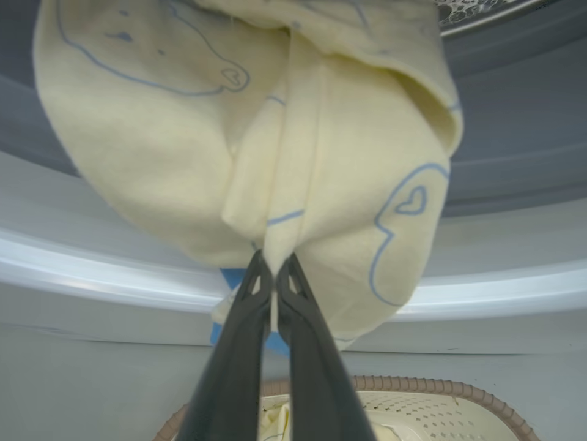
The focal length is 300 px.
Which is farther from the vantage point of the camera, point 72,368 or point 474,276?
point 72,368

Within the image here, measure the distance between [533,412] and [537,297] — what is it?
329 mm

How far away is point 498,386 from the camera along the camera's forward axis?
0.373 metres

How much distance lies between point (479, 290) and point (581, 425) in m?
0.384

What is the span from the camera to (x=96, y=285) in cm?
14.5

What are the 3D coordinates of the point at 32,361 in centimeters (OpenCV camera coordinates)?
(-31.2, 17.0, 33.8)

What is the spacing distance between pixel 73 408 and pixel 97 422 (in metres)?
0.033

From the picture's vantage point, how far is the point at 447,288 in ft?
0.548

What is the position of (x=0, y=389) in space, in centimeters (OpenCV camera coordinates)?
(-34.1, 19.8, 32.3)

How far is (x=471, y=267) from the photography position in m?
0.159

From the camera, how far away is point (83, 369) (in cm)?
34.2

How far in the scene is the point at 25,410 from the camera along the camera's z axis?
0.319 metres

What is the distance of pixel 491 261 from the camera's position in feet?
0.507

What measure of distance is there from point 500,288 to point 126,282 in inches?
7.59

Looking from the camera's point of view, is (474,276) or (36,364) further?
(36,364)

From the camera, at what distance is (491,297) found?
6.40 inches
